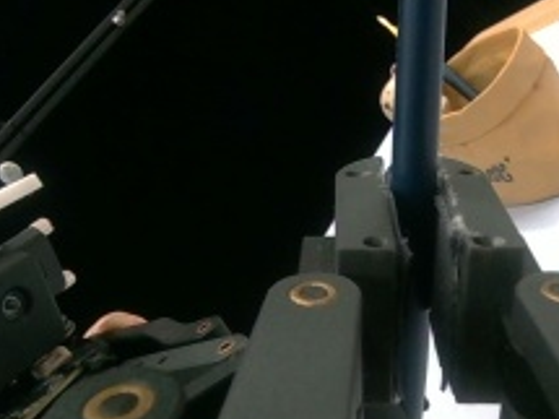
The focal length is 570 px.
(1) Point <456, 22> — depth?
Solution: about 133.9 centimetres
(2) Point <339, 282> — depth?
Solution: about 8.0 centimetres
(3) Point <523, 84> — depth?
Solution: about 26.3 centimetres
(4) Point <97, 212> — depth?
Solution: about 116.4 centimetres
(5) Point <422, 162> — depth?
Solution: about 10.2 centimetres
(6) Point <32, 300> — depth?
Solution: about 16.3 centimetres
